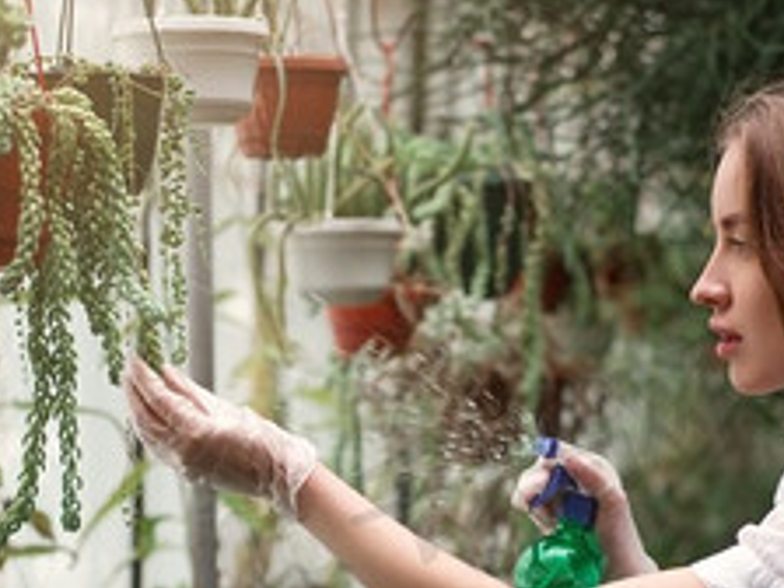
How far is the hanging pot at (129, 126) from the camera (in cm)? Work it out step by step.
Endpoints: (50, 69), (145, 187)
Actual size ≈ 12.6 cm
Size in pixels = sqrt((145 - 50)^2 + (187 - 69)^2) = 151 px
Focal length ≈ 2210 px
Depth = focal length * actual size / size in pixels = 2210 * 12.6 / 151 = 184.4 cm
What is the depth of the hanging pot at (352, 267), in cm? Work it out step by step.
Endpoints: (289, 255), (400, 255)
Actual size ≈ 15.4 cm
Size in pixels = 400 - 289 = 111 px
Depth = focal length * actual size / size in pixels = 2210 * 15.4 / 111 = 306.6 cm
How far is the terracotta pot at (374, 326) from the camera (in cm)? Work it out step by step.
Endpoints: (333, 337), (411, 319)
Actual size ≈ 12.3 cm
Size in pixels = sqrt((411 - 333)^2 + (337 - 319)^2) = 80 px
Depth = focal length * actual size / size in pixels = 2210 * 12.3 / 80 = 339.8 cm
